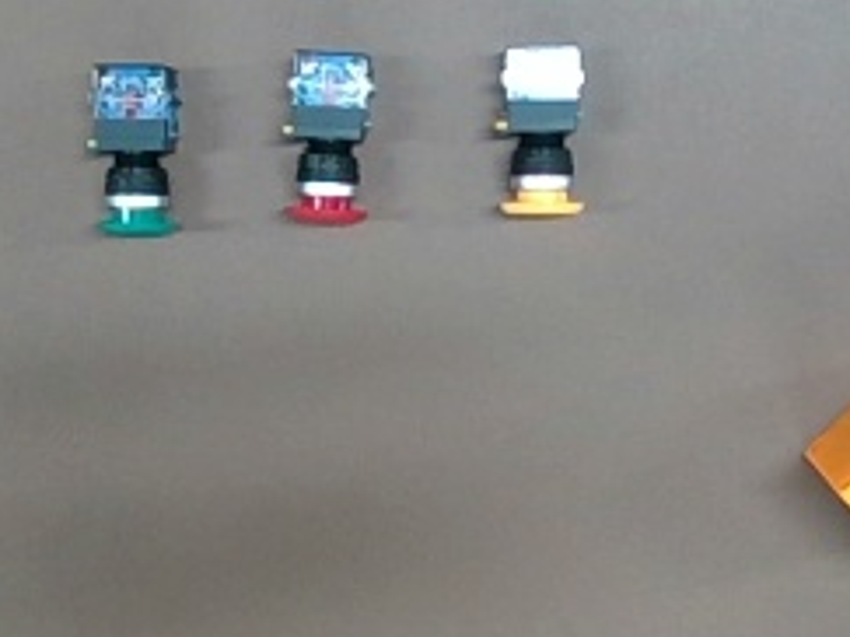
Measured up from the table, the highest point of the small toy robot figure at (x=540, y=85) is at 27 mm.
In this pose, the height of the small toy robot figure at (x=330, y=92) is 27 mm.
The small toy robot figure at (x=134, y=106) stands 28 mm high.
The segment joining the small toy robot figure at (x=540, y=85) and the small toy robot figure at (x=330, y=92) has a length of 96 mm.
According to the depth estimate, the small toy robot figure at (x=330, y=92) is 619 mm from the camera.
